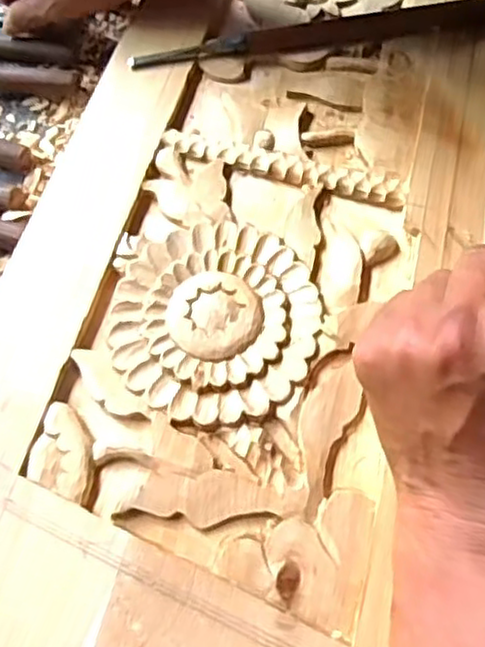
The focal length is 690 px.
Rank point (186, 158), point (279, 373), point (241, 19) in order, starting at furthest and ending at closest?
1. point (241, 19)
2. point (186, 158)
3. point (279, 373)

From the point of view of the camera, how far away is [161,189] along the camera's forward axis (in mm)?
392

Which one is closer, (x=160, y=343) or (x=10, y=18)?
(x=160, y=343)

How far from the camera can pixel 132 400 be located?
0.352 metres

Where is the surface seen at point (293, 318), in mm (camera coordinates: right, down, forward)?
(27, -4, 365)

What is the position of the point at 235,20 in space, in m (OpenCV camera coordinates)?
(-0.005, -0.205, 0.443)

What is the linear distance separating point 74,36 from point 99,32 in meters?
0.019

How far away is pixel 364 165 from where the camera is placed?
400 millimetres

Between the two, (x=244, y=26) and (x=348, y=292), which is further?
(x=244, y=26)

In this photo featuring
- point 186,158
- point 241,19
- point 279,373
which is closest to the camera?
point 279,373

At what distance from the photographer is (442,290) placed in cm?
29.4

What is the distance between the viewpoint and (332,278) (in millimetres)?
373

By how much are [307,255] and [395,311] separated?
90 millimetres

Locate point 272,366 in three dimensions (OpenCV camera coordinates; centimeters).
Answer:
(1.5, 2.0, 35.7)

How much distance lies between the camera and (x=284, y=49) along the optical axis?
0.421 metres

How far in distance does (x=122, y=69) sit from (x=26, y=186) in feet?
0.326

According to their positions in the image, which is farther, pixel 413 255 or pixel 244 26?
pixel 244 26

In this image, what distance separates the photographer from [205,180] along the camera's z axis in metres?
0.393

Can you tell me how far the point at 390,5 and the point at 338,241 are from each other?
0.187 metres

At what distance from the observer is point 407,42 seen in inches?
16.68

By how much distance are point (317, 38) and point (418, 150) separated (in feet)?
0.331

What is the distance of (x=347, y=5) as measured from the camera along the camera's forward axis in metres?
0.441

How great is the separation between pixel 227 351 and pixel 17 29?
0.941ft
